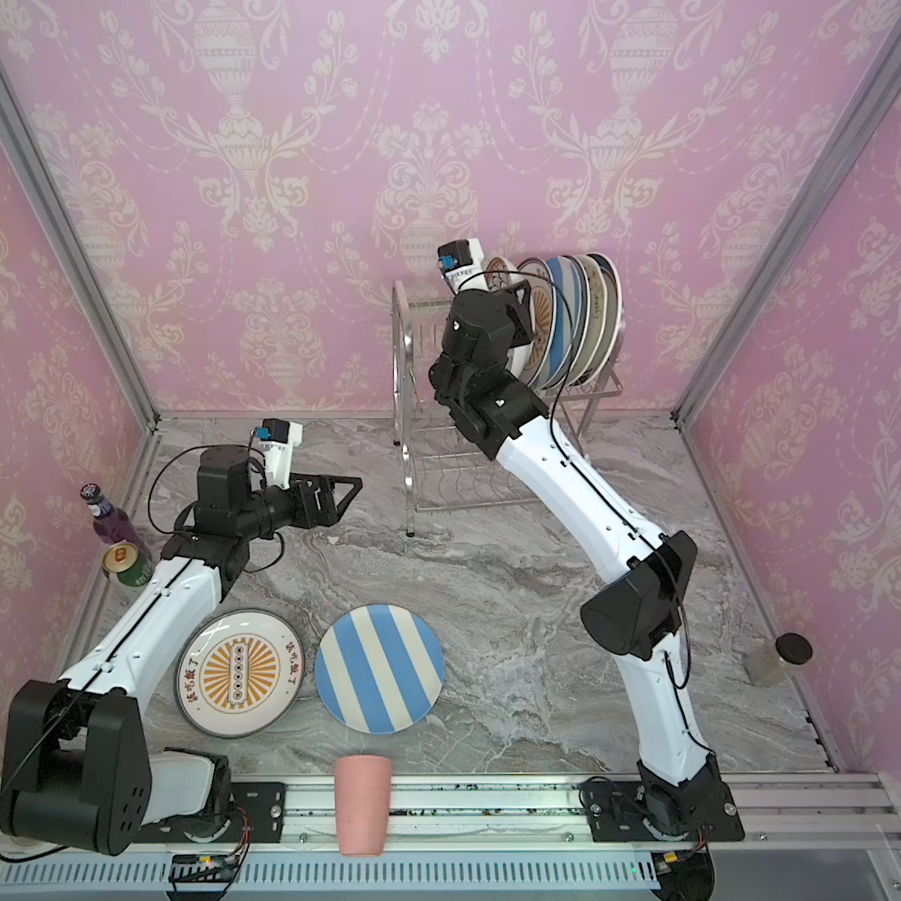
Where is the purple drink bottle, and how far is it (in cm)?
(112, 524), 89.3 cm
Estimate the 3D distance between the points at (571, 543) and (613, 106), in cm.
69.7
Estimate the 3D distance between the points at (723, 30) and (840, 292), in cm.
41.3
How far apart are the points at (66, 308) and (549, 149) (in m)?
0.842
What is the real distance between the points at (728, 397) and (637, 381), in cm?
17.5
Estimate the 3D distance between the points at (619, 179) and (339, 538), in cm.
75.8
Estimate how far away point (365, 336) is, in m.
1.104
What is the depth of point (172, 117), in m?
0.816
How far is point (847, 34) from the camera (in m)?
0.729
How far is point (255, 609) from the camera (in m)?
0.941
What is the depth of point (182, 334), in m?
1.114
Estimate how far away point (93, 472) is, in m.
1.060
